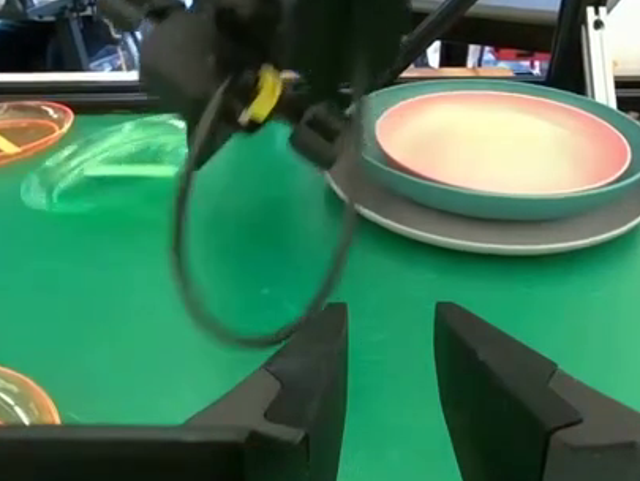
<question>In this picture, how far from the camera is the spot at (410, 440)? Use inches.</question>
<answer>9.1</answer>
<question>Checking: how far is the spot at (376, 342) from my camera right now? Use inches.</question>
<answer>11.0</answer>
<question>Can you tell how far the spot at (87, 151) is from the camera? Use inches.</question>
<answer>19.4</answer>
